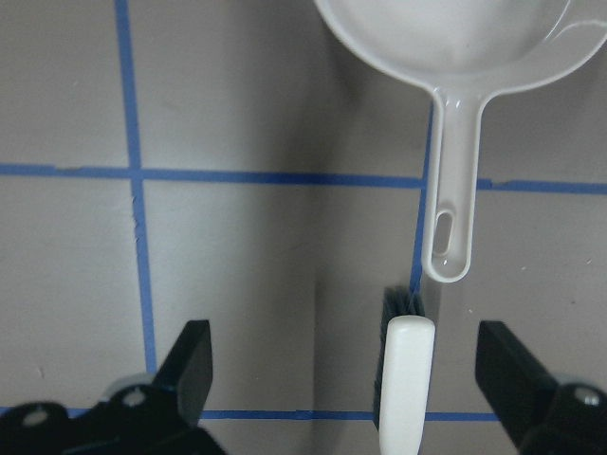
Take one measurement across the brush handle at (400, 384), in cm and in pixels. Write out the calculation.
Real span ≈ 3.8 cm
Endpoints: (382, 383), (428, 388)
Span in pixels = √((428 - 382)² + (388 - 383)²) = 46 px
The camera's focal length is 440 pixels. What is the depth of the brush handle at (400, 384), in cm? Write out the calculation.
Depth = focal length · real span / span in pixels = 440 · 3.8 / 46 = 36.3 cm
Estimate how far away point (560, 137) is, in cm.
36.4
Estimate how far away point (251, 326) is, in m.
0.404
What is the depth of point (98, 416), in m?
0.097
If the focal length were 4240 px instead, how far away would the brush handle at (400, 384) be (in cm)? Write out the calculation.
Depth = focal length · real span / span in pixels = 4240 · 3.8 / 46 = 350.3 cm
